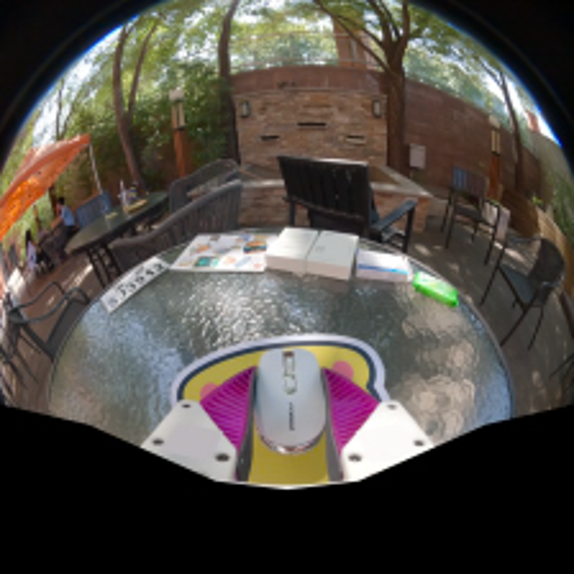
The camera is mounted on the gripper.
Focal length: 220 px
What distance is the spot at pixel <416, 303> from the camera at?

~0.310m.

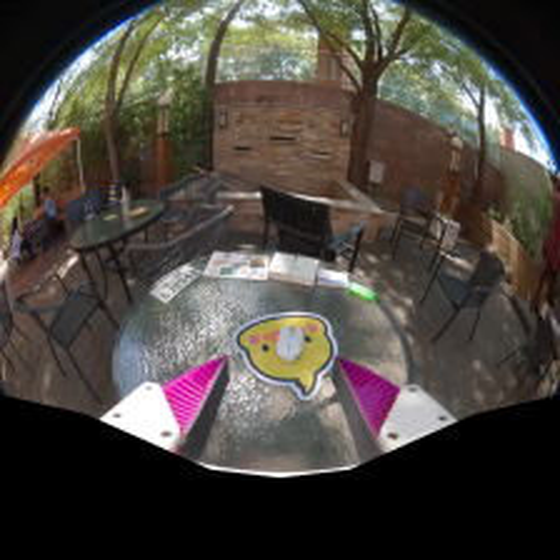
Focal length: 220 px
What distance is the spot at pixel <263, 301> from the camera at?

~0.609m.

